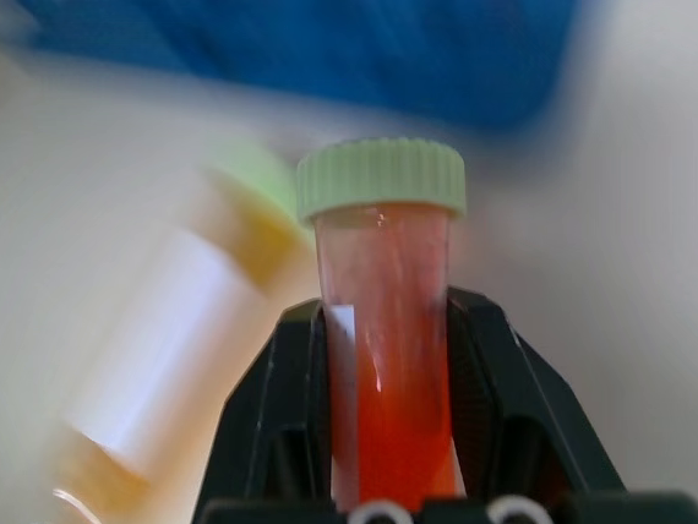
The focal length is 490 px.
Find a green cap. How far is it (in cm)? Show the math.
Pixel: (369, 170)
Opposite edges: (298, 183), (463, 173)
Span in the image = sqrt((463 - 298)^2 + (183 - 173)^2) = 165 px
Physical span ≈ 3.0 cm
Distance = focal length * physical span / span in the image = 490 * 3.0 / 165 = 8.9 cm
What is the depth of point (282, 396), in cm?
6.9
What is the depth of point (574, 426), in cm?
6.3
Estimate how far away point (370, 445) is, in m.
0.085
